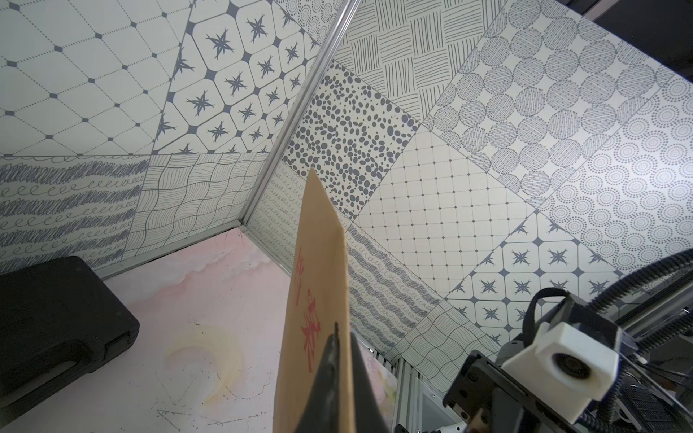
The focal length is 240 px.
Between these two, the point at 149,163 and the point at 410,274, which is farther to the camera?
the point at 410,274

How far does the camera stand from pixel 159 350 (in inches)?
18.40

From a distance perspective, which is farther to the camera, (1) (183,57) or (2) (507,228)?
(2) (507,228)

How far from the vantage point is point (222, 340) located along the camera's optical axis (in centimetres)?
54.6

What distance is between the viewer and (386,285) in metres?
0.797

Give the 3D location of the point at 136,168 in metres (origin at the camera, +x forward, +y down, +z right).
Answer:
(0.457, -0.074, -0.385)

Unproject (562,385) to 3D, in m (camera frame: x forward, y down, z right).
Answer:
(0.181, 0.123, 0.165)

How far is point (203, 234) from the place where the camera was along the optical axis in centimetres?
75.8

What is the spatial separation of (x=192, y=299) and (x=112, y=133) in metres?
0.365

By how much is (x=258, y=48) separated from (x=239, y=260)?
0.540 m

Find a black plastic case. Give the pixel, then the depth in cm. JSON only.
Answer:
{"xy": [57, 330], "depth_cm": 35.9}

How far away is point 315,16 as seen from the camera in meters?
0.603

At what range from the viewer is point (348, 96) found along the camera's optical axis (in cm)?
72.1

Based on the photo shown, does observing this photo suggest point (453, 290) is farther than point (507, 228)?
Yes

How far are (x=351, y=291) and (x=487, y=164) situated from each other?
21.71 inches

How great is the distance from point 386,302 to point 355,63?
700mm

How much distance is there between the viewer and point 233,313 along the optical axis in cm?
61.0

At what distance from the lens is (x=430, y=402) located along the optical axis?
755mm
